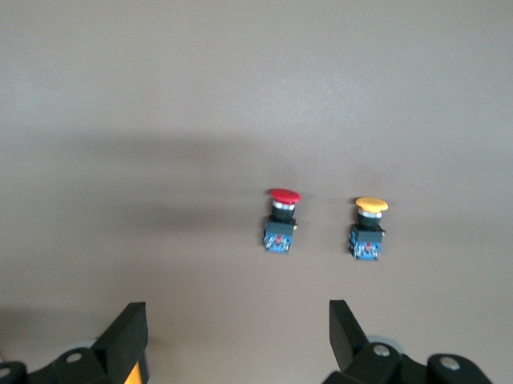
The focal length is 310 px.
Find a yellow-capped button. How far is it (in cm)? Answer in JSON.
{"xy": [369, 204], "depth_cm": 38.3}
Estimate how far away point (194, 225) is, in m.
0.411
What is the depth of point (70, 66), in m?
0.365
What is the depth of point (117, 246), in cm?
41.5
